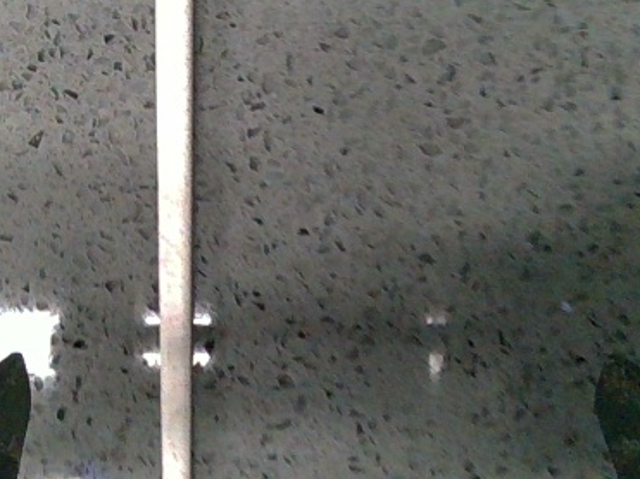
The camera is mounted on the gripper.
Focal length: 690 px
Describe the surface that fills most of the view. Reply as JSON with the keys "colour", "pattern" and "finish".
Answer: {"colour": "grey", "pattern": "dark speckles", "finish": "shiny"}
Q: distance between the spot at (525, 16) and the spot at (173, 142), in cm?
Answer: 7.1 cm
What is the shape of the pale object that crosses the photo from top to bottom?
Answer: It is a long, straight, narrow strip.
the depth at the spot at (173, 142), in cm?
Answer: 12.7 cm
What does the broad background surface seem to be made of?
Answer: Terrazzo or speckled stone
